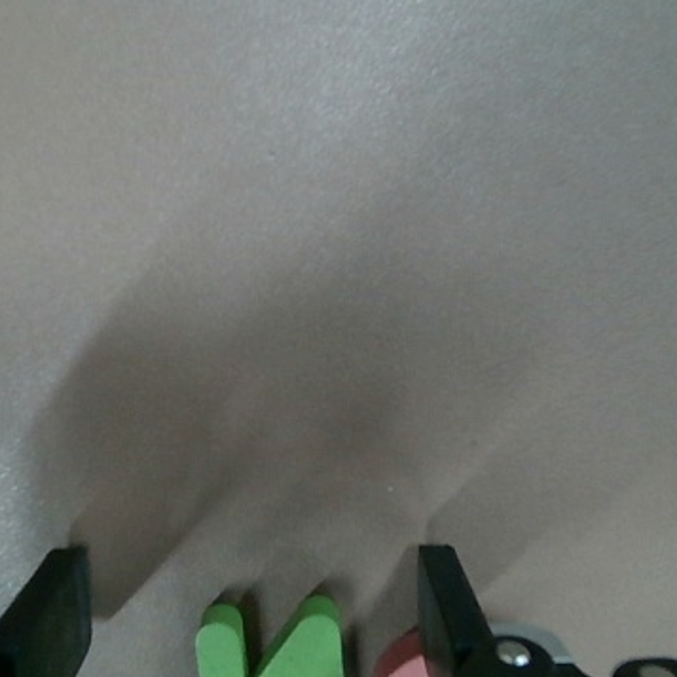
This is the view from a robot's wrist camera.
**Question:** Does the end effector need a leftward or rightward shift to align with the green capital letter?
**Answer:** right

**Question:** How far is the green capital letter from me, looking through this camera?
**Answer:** around 15.0 centimeters

